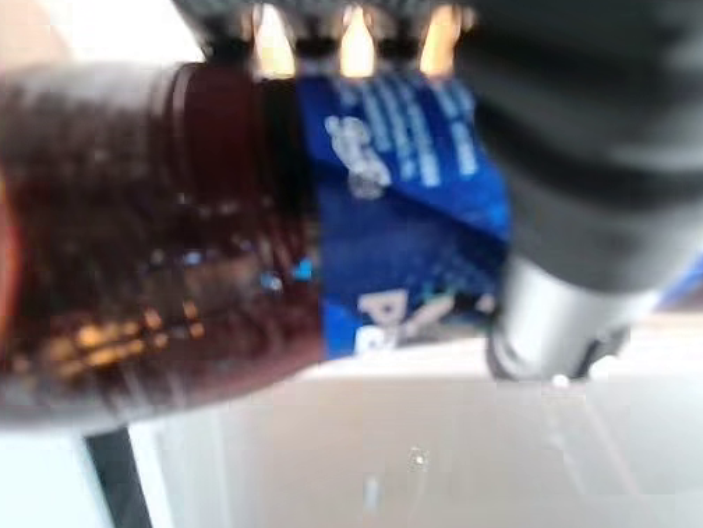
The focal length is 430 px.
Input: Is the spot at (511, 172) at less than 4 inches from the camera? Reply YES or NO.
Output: YES
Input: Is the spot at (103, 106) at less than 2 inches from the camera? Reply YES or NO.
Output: NO
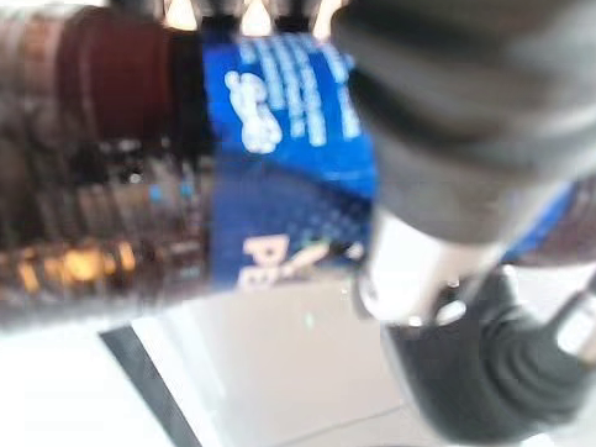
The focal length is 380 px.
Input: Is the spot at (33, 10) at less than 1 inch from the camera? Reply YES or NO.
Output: NO
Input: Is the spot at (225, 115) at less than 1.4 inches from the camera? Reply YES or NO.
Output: NO
